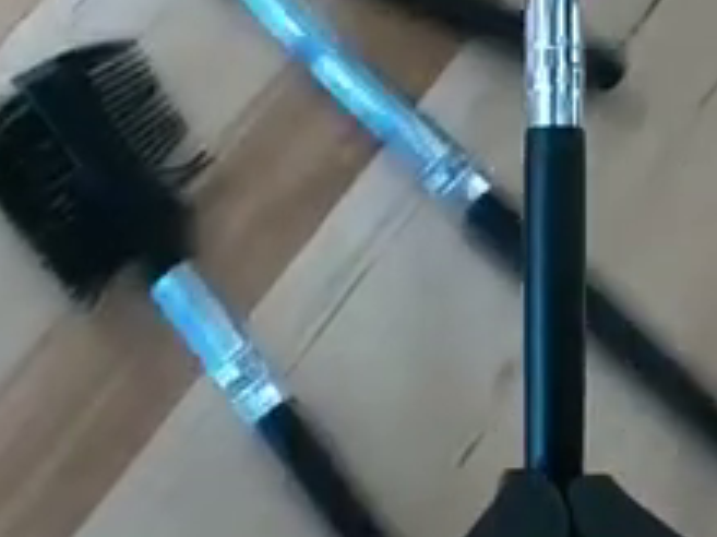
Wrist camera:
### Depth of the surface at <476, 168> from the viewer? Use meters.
0.138m

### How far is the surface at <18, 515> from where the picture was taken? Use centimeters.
12.5cm

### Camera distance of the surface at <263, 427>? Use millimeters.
130mm

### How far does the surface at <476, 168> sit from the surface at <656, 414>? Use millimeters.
40mm

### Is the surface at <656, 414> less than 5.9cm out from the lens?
No

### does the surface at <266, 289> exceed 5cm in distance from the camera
Yes

